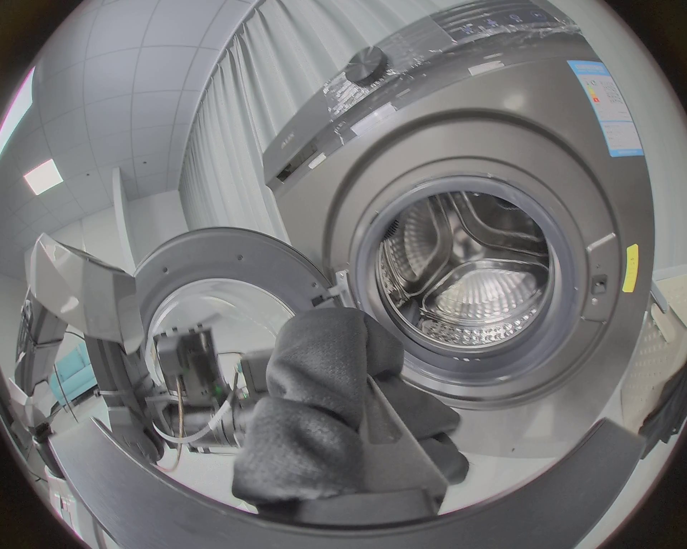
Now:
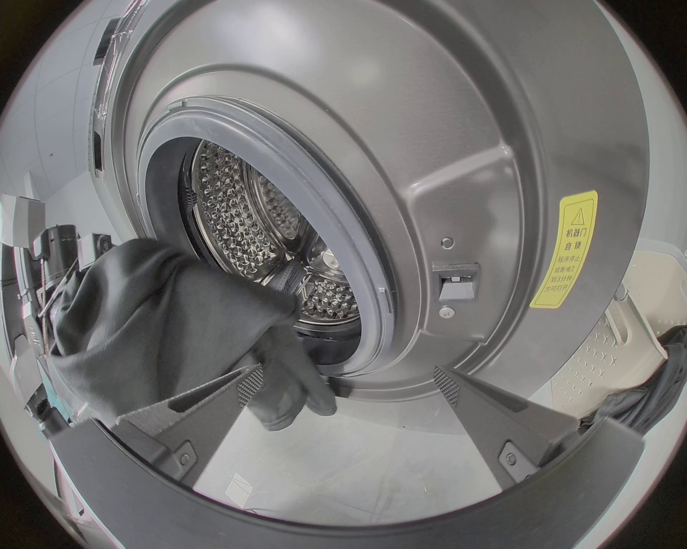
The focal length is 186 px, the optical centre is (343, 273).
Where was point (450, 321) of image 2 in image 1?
[594, 307]
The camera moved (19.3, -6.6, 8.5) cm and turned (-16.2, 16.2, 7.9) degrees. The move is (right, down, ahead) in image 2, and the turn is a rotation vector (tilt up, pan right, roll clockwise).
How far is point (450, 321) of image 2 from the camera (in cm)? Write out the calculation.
In image 1: (594, 307)
Lens distortion: too large to triangulate
Depth by eye ≈ 9.5 cm
